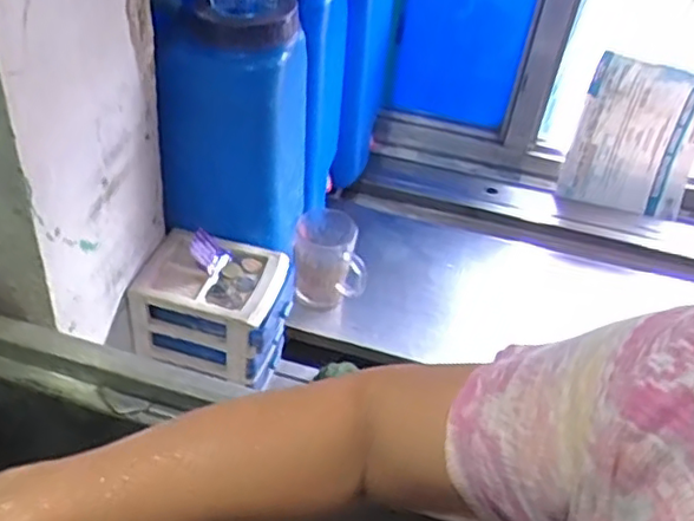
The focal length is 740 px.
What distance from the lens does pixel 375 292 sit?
110.8 cm

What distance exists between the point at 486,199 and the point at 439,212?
117 mm

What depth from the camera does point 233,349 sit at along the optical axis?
2.851 ft

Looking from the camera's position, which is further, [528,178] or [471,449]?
[528,178]

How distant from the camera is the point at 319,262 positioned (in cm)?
103.2

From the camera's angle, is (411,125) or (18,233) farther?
(411,125)

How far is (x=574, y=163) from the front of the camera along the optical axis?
144.3 centimetres

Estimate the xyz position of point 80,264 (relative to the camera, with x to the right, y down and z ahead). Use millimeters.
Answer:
(-268, 3, 724)

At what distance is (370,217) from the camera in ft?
4.124

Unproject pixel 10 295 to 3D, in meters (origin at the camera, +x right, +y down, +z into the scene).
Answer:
(-0.326, 0.034, 0.691)

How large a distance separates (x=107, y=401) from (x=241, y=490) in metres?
0.308

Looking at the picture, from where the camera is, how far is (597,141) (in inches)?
56.35

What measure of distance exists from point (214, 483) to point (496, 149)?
119.8 centimetres

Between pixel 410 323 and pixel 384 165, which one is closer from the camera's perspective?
pixel 410 323

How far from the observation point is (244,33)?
0.833 metres

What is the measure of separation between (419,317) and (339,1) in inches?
18.22

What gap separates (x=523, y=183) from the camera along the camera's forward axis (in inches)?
57.68

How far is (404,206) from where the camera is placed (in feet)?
4.394

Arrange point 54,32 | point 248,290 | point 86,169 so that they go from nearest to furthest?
point 54,32 → point 86,169 → point 248,290

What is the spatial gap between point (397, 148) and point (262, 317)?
0.700m

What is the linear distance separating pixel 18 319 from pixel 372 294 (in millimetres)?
545

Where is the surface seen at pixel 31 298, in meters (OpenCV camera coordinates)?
(-0.304, 0.036, 0.688)

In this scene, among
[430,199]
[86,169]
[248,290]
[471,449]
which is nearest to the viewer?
[471,449]
